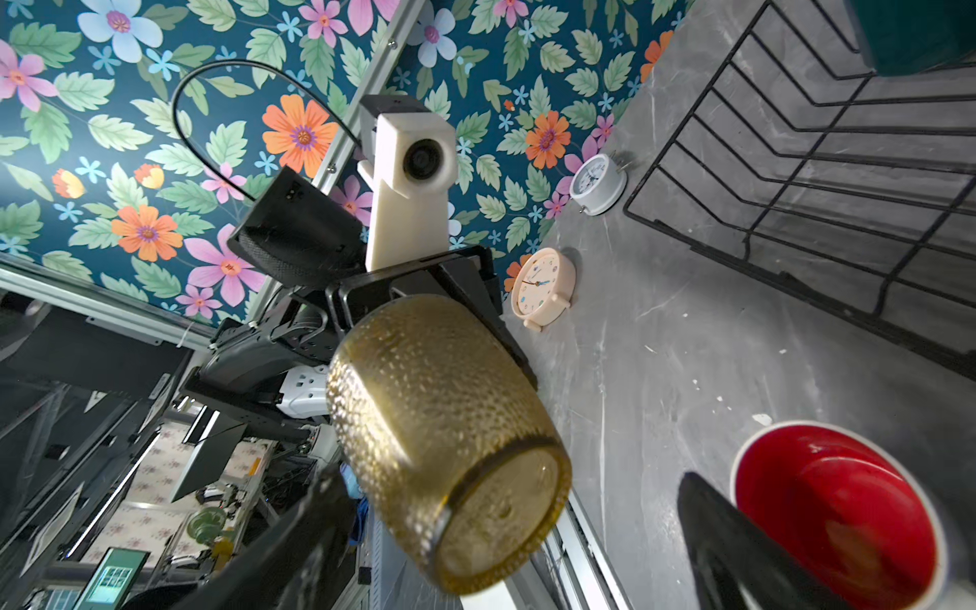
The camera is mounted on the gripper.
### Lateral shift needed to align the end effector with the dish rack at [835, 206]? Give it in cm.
About 28.5 centimetres to the right, I think.

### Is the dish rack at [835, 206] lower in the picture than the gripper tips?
No.

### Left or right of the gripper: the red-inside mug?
Pretty sure it's right.

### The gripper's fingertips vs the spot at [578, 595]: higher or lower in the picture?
The gripper's fingertips are higher in the picture.

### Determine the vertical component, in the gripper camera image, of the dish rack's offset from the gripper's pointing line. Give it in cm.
Should be 1.7 centimetres up.

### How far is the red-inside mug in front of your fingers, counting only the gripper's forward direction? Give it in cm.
About 8.5 centimetres, forward only.

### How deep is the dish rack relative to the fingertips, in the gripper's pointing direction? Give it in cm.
Roughly 23.3 centimetres.

